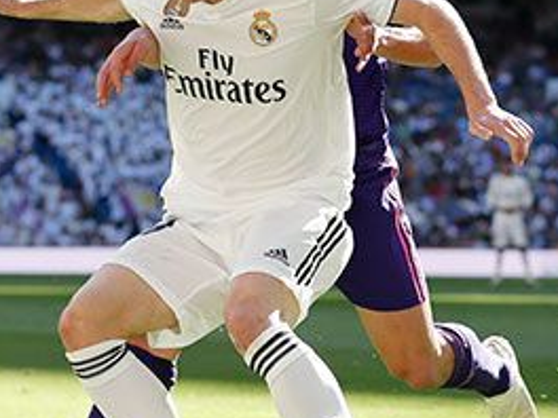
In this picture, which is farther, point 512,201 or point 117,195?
point 117,195

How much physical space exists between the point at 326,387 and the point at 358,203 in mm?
1013

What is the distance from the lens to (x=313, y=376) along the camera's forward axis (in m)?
7.31

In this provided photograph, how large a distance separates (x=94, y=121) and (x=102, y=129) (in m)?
0.41

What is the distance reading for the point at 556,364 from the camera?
61.8ft

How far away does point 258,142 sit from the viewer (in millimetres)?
7525

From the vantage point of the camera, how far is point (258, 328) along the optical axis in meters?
7.23

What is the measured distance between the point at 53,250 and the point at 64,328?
143 ft

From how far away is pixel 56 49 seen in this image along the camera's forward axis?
188 ft

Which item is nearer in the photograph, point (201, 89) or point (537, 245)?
point (201, 89)

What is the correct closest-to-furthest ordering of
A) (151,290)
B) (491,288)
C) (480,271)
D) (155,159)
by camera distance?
(151,290) → (491,288) → (480,271) → (155,159)

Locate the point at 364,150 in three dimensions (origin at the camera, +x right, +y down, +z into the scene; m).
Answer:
(0.26, -0.18, 8.25)

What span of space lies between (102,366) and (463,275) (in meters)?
35.8

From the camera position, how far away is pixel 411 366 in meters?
8.44

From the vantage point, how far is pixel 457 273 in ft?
144

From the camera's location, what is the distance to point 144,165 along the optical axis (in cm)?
5292

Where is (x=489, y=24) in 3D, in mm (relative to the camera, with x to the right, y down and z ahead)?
(4876, -4288, 61835)

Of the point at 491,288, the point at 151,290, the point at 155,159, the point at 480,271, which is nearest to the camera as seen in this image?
the point at 151,290

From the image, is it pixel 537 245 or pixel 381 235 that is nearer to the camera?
pixel 381 235

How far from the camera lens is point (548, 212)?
5360 cm

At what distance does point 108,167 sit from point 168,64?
45350 millimetres

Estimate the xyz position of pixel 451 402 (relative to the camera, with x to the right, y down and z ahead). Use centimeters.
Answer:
(94, 106, 1460)

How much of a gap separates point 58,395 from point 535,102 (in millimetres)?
43314
